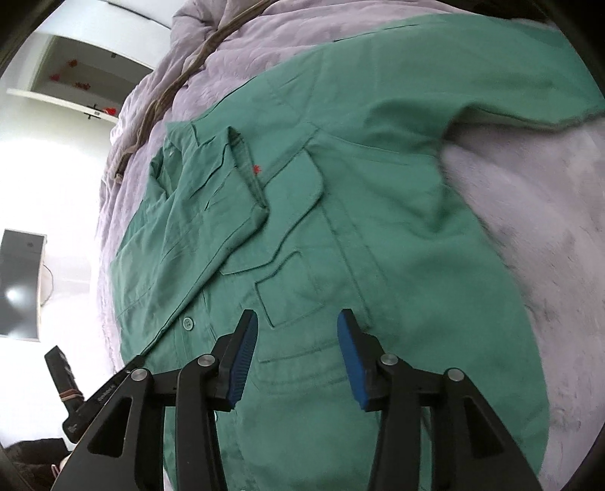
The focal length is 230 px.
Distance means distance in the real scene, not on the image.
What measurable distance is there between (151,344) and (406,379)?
0.321m

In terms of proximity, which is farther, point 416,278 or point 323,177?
point 323,177

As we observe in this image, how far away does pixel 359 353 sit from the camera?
8.1cm

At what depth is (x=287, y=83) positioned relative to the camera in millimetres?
197

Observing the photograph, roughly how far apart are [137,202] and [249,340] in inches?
17.11

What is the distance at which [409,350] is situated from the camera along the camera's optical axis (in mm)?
102

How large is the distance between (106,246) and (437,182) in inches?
29.55

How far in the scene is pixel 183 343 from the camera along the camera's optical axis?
23.2 centimetres

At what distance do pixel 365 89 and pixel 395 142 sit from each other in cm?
6.3

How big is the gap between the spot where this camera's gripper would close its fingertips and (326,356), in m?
0.030

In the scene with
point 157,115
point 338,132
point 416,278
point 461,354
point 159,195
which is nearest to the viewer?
point 461,354

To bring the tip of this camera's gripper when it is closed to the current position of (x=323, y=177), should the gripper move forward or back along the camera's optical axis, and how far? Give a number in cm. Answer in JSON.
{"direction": "forward", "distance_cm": 2.7}

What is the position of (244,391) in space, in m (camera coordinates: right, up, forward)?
(-0.043, -0.113, 0.170)

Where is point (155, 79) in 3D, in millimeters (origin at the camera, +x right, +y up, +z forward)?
(-441, 554, 467)

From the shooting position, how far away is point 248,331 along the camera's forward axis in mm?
102

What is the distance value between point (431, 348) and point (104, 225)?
87.9cm

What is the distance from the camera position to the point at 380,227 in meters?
0.129

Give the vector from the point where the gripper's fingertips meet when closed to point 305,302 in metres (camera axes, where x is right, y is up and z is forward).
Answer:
(0.005, 0.007, 0.022)

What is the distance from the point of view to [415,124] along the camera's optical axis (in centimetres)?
11.5

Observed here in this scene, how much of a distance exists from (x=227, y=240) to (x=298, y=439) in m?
0.169

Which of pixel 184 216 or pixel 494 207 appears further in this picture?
pixel 184 216

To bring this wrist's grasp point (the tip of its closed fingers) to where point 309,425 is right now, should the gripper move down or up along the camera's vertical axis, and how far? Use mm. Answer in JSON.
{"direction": "down", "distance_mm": 73}

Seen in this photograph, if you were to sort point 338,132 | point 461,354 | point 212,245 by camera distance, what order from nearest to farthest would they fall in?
point 461,354 → point 338,132 → point 212,245

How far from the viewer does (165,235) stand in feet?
0.871

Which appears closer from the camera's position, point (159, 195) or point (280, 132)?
point (280, 132)

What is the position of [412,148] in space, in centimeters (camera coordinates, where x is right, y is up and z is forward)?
(7.2, 6.8, 12.1)

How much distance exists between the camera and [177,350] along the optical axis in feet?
0.776
